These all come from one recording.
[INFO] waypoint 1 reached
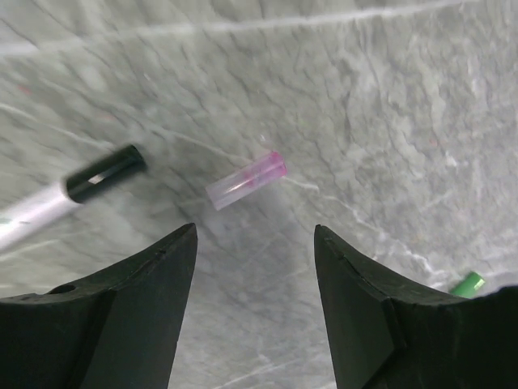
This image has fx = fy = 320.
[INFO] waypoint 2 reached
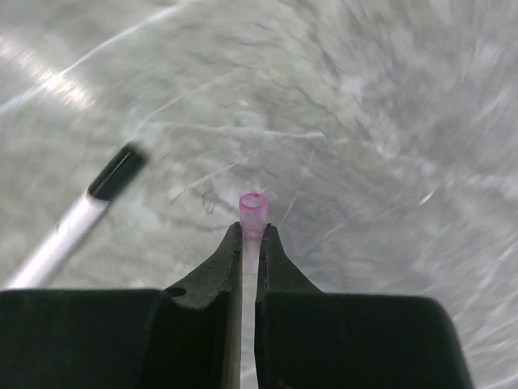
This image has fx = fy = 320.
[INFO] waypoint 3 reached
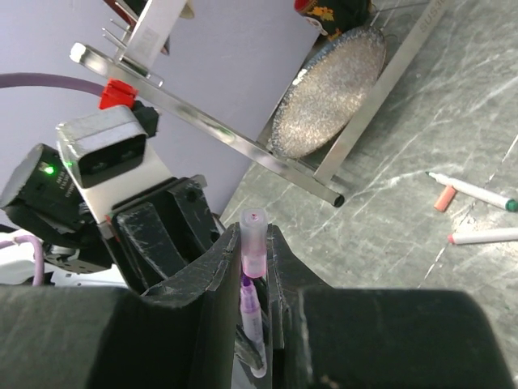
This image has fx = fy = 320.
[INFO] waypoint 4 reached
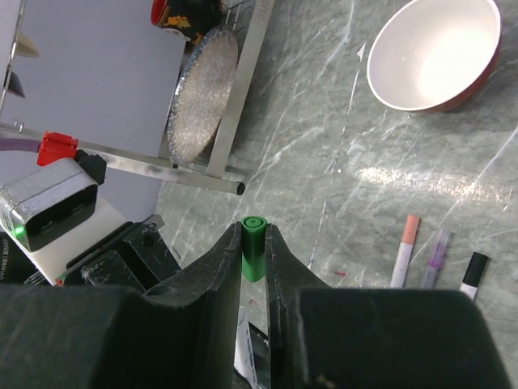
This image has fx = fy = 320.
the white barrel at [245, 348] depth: 180 mm
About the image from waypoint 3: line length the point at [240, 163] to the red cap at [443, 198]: 519 mm
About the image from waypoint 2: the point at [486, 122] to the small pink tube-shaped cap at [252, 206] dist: 151 mm
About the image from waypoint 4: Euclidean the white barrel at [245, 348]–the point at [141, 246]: 90 mm
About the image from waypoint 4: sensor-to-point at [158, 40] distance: 752 mm
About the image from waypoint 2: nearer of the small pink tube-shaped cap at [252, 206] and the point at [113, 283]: The small pink tube-shaped cap at [252, 206]
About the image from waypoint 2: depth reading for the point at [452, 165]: 193 mm
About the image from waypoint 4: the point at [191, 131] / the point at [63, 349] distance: 636 mm
